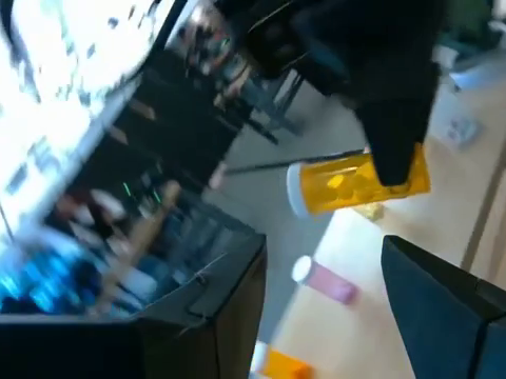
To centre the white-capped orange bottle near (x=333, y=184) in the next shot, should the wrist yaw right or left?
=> right
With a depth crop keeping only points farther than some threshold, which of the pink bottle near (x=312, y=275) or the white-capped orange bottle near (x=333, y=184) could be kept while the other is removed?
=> the pink bottle
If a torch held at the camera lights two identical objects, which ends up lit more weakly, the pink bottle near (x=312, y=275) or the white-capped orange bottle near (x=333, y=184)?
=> the pink bottle
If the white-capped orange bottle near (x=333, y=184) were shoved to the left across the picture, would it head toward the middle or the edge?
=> the middle
